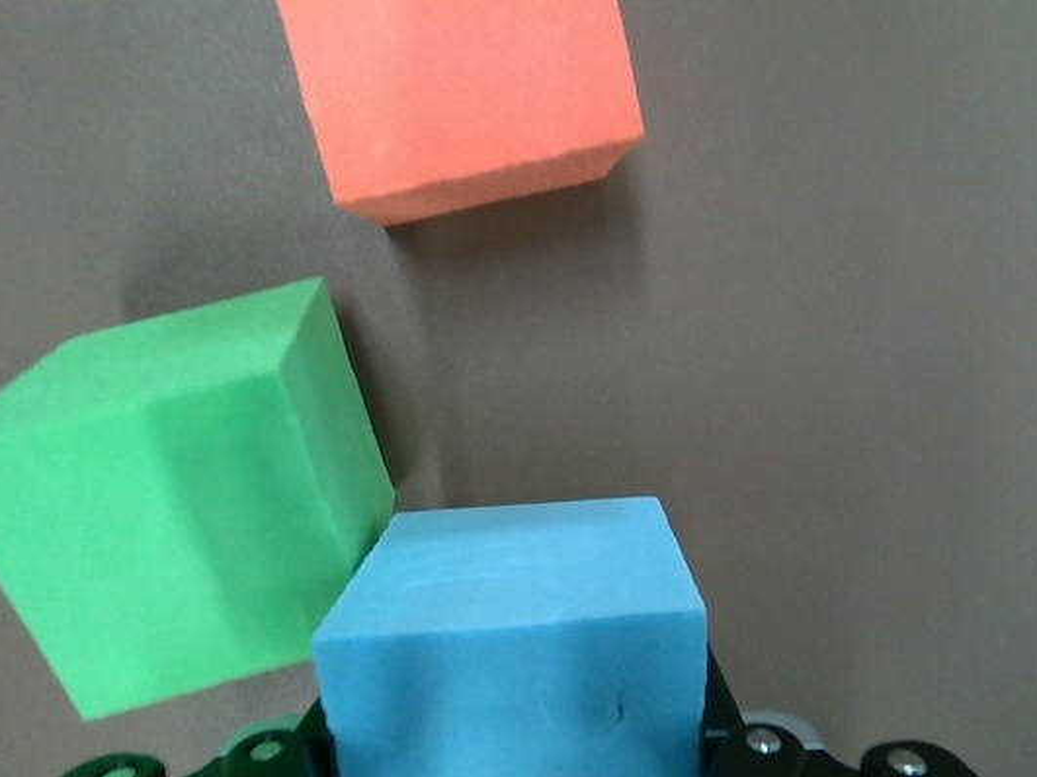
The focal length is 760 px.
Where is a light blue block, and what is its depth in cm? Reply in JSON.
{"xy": [510, 653], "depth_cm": 11.3}
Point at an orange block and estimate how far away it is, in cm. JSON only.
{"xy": [463, 57], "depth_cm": 13.7}
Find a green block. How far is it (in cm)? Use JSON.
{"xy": [172, 490], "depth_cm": 13.5}
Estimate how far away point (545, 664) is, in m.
0.11
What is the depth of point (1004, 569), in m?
0.23
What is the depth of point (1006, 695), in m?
0.23
